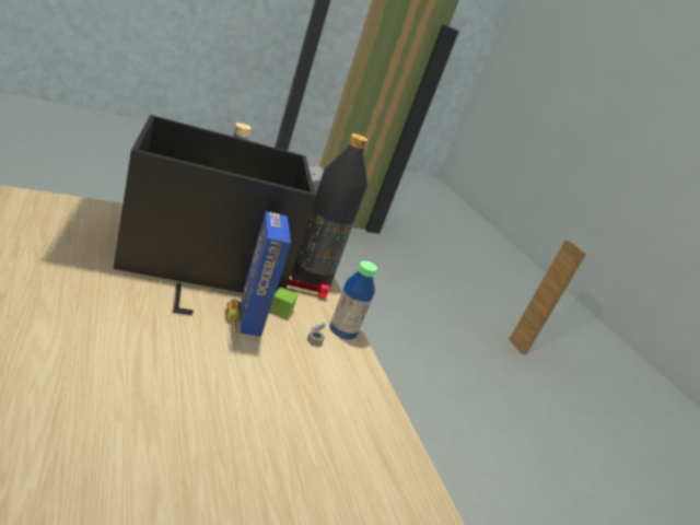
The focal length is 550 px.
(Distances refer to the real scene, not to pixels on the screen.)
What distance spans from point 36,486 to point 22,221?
1.865 ft

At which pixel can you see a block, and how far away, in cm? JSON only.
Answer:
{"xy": [283, 303], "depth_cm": 97.6}

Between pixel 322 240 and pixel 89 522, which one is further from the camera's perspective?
pixel 322 240

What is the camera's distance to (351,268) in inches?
114.75

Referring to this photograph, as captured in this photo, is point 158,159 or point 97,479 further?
point 158,159

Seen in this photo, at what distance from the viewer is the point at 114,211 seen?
3.669ft

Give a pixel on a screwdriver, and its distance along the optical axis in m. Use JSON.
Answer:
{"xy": [234, 312], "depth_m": 0.919}

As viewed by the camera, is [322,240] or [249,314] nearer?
[249,314]

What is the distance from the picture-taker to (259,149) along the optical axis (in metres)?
1.080

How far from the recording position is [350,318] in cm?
97.3

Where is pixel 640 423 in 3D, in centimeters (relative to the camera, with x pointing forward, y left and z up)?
(251.6, -132.1, -73.4)

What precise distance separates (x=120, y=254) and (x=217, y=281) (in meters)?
0.167

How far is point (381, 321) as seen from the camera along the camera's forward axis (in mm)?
2557

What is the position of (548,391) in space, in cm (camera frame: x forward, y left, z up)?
(250.3, -89.8, -58.2)

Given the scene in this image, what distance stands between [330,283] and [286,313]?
165mm

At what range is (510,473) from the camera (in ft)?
6.417

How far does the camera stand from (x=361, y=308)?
96.6 cm

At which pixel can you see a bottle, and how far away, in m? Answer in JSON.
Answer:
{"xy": [333, 216], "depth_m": 1.027}

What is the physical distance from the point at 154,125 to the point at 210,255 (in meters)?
0.276

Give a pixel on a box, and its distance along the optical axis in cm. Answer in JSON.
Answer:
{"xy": [265, 273], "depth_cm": 86.0}

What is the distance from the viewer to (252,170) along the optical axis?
1098 millimetres
